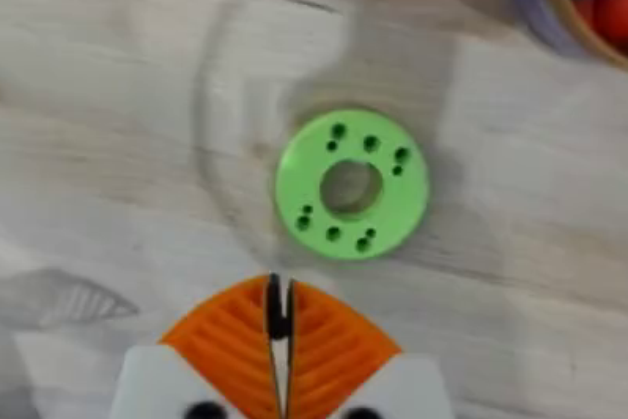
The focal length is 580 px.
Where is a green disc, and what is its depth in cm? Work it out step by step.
Location: (354, 136)
Edge pixels: (276, 185), (428, 185)
Span in pixels = 428 − 276 = 152 px
Physical span ≈ 8.9 cm
Depth = focal length × physical span ÷ span in pixels = 580 × 8.9 ÷ 152 = 34.0 cm
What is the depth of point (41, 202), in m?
0.376
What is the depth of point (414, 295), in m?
0.383
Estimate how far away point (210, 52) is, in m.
0.334
